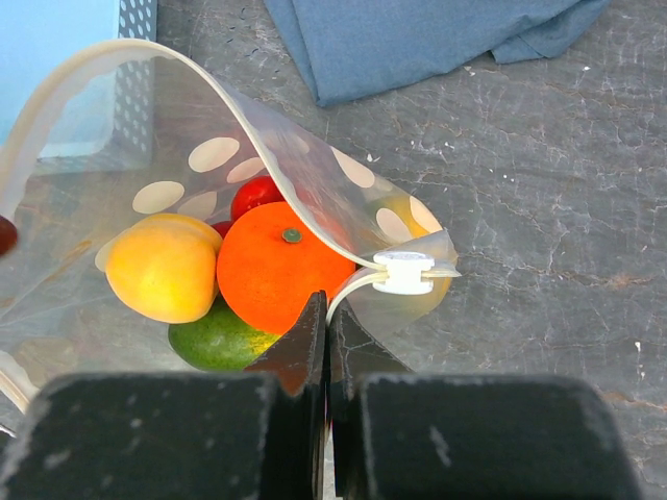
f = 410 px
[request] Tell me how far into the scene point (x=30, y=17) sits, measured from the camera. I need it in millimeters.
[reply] 409 mm
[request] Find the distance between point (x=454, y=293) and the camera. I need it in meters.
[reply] 0.36 m
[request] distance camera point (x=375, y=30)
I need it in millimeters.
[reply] 380 mm
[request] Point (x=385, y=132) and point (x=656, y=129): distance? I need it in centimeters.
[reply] 25 cm
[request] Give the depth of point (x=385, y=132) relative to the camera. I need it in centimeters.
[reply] 38 cm
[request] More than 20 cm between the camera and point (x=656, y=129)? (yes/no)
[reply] yes
